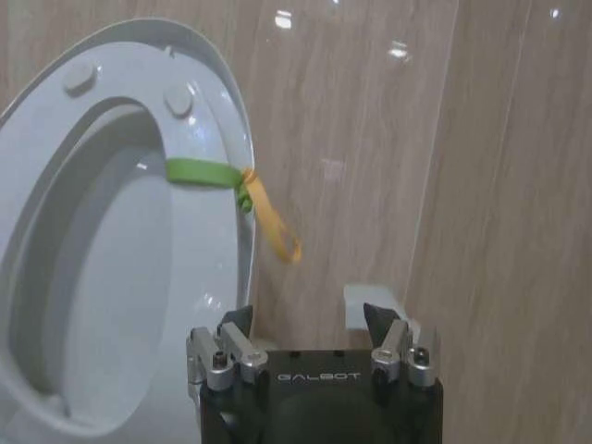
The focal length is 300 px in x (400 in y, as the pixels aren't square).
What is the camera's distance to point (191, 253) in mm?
298

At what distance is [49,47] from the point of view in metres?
0.633

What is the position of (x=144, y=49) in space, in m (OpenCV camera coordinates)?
(-0.188, -0.164, 0.364)

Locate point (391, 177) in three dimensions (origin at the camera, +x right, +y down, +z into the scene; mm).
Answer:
(179, -74, 580)

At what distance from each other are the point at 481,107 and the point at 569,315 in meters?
0.287

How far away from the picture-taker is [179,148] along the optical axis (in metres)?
0.324

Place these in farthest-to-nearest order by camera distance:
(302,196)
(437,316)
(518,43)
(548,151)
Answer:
(302,196), (437,316), (518,43), (548,151)

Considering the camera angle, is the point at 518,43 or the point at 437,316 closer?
the point at 518,43

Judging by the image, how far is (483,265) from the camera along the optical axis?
389 millimetres

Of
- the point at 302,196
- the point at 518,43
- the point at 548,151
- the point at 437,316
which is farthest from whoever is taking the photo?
the point at 302,196

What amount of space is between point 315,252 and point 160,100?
1.147 feet

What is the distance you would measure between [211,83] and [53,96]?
0.189 metres

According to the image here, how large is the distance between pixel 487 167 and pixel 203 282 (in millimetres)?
392

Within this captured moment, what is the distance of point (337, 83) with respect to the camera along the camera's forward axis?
0.594 meters

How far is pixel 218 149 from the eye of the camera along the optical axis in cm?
32.6

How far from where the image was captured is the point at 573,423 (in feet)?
0.770

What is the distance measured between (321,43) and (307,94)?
82 millimetres

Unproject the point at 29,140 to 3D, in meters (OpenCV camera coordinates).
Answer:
(-0.320, -0.078, 0.353)

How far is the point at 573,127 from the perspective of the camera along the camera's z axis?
11.24 inches

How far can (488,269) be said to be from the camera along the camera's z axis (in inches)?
14.80

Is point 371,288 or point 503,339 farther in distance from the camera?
point 371,288

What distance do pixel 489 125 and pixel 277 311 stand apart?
43.4cm

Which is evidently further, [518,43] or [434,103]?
[434,103]
